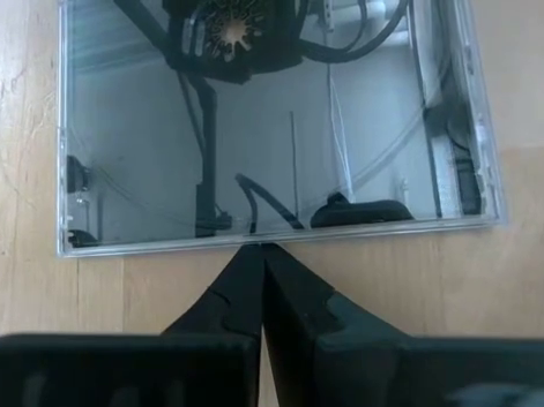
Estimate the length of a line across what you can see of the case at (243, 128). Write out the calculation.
True size ≈ 12.8 cm
Endpoints: (58, 128), (492, 128)
Size in pixels = 492 − 58 = 434 px
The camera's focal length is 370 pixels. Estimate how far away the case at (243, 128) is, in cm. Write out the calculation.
Depth = focal length × true size ÷ size in pixels = 370 × 12.8 ÷ 434 = 10.9 cm
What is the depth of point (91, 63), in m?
0.13
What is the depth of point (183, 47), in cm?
12.2
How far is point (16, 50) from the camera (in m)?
0.14
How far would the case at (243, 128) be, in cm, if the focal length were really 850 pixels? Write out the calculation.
Depth = focal length × true size ÷ size in pixels = 850 × 12.8 ÷ 434 = 25.1 cm
